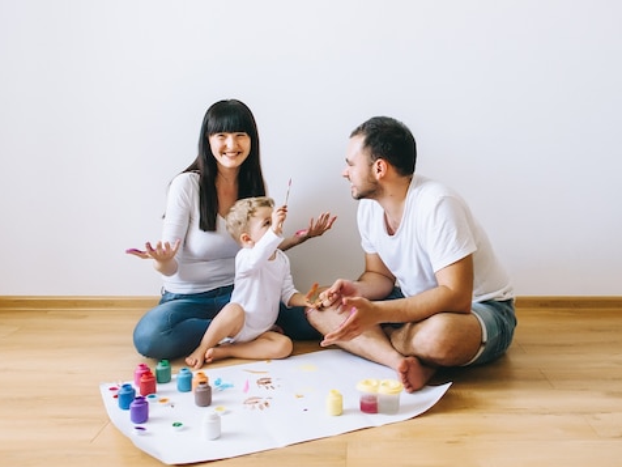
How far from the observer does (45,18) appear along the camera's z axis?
251cm

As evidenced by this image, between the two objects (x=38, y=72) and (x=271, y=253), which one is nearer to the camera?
(x=271, y=253)

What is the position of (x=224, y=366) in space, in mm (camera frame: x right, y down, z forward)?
(-260, 398, 2015)

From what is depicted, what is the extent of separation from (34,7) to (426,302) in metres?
1.83

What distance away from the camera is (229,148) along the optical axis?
2171 mm

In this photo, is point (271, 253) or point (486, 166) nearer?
point (271, 253)

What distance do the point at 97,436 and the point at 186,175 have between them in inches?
38.0

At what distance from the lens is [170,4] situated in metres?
2.50

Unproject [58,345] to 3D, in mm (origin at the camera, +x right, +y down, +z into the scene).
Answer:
(-836, 371, 2228)

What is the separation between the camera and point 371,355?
1.99 m

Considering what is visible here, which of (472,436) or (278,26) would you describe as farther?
(278,26)

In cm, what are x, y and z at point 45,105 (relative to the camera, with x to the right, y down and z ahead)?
(-101, -49, 256)

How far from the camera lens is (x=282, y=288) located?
2.24 m

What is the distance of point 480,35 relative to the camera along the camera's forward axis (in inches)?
97.8

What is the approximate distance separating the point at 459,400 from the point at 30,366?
1257mm

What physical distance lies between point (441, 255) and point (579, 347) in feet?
2.39

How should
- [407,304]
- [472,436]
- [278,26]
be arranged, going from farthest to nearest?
[278,26] → [407,304] → [472,436]

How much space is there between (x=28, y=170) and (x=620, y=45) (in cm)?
229

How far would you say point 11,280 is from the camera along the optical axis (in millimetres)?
2679

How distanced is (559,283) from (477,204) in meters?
0.46

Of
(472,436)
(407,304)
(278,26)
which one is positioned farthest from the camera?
(278,26)

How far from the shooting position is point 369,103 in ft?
8.28

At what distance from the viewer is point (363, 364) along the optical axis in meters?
2.02
